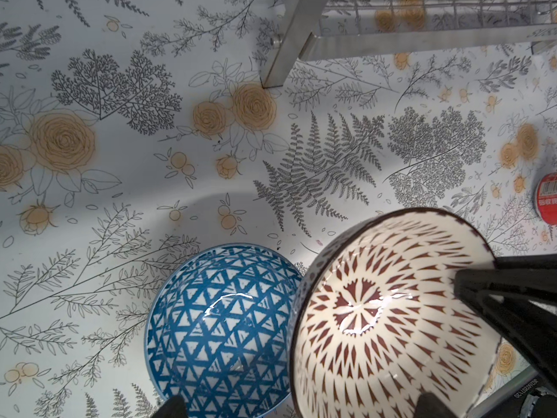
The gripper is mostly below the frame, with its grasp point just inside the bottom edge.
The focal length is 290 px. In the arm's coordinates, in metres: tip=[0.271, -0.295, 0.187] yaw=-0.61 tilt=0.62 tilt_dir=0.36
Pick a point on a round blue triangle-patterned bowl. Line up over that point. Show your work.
Round blue triangle-patterned bowl: at (220, 311)
Going straight down, the gripper lands at: (227, 312)
Gap right in the picture ≈ -0.005 m
Gap up in the picture ≈ 0.000 m
Picture right, in the arm's axes = (cos(yaw), sin(yaw)) = (cos(-0.61), sin(-0.61)) = (0.820, -0.573)
Picture up, in the arm's axes = (-sin(yaw), cos(yaw)) = (0.573, 0.820)
Move = gap right * picture right + gap up * picture up = -0.005 * (0.820, -0.573) + 0.000 * (0.573, 0.820) = (-0.004, 0.003) m
Goal = tip + move = (0.271, -0.295) + (-0.004, 0.003) = (0.267, -0.292) m
Length of the move = sqrt((-0.004)^2 + 0.003^2) = 0.005 m
Lined up before the move (within 0.02 m)? 0.005 < 0.02, so yes
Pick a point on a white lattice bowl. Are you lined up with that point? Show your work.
White lattice bowl: at (386, 340)
Going straight down, the gripper lands at: (227, 312)
Gap right in the picture ≈ 0.078 m
Gap up in the picture ≈ -0.003 m
Picture right, in the arm's axes = (cos(yaw), sin(yaw)) = (cos(-0.61), sin(-0.61)) = (0.820, -0.573)
Picture up, in the arm's axes = (-sin(yaw), cos(yaw)) = (0.573, 0.820)
Move = gap right * picture right + gap up * picture up = 0.078 * (0.820, -0.573) + (-0.003) * (0.573, 0.820) = (0.062, -0.047) m
Goal = tip + move = (0.271, -0.295) + (0.062, -0.047) = (0.333, -0.342) m
Length of the move = sqrt(0.062^2 + (-0.047)^2) = 0.078 m
Lined up (within 0.02 m)? 0.078 >= 0.02, so no
